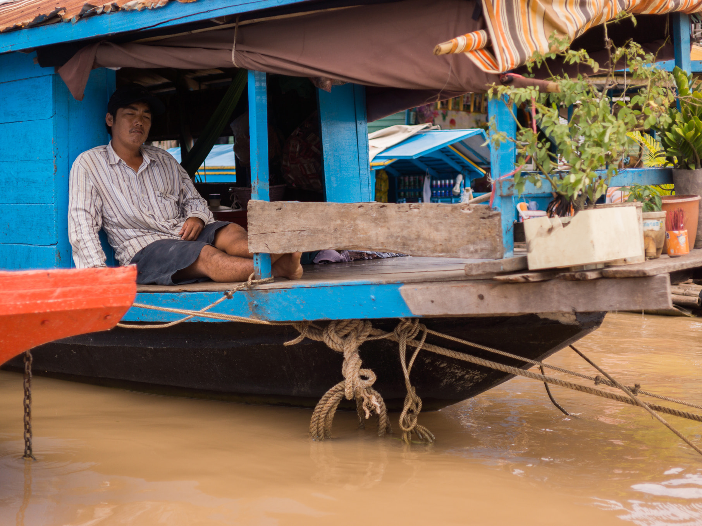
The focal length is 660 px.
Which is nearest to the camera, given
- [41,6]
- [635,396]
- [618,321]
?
[635,396]

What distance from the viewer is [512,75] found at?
8.75ft

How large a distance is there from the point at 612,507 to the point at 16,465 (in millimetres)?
2548

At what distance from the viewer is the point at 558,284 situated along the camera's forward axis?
2469mm

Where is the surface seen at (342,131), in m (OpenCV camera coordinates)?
(-0.06, -0.92, 4.64)

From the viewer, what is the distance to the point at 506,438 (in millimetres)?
3377

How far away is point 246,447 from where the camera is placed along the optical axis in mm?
3210

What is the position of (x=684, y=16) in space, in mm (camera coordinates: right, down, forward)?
(2010, -1486, 3968)

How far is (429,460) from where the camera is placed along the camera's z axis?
3.02 metres

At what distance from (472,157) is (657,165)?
19.7ft

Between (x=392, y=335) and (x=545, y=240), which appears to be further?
(x=392, y=335)

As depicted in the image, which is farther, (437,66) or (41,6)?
(41,6)

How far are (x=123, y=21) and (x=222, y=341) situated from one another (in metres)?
1.70

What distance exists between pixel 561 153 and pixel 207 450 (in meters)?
2.10

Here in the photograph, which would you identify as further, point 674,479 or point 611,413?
point 611,413

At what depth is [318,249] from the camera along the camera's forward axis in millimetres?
2899

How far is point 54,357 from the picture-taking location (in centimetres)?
445

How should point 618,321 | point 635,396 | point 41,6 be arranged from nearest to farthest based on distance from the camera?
point 635,396 < point 41,6 < point 618,321

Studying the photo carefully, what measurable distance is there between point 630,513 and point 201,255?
2.34m

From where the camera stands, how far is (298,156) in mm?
4817

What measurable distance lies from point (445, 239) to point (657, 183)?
1.37 m

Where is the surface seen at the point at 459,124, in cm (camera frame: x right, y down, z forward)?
(212, -272, 1293)

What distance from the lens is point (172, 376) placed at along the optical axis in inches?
154
